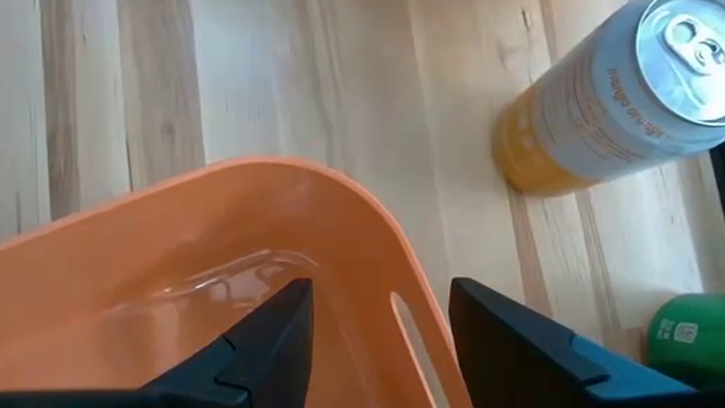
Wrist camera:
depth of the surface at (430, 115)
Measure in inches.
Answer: approximately 11.2 in
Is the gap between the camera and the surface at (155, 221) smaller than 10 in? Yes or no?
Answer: yes
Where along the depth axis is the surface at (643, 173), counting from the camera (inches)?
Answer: approximately 11.6 in
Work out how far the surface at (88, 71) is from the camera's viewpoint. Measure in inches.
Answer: approximately 10.3 in
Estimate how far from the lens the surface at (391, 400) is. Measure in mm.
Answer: approximately 240 mm
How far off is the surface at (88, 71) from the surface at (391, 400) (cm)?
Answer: approximately 25.6 cm
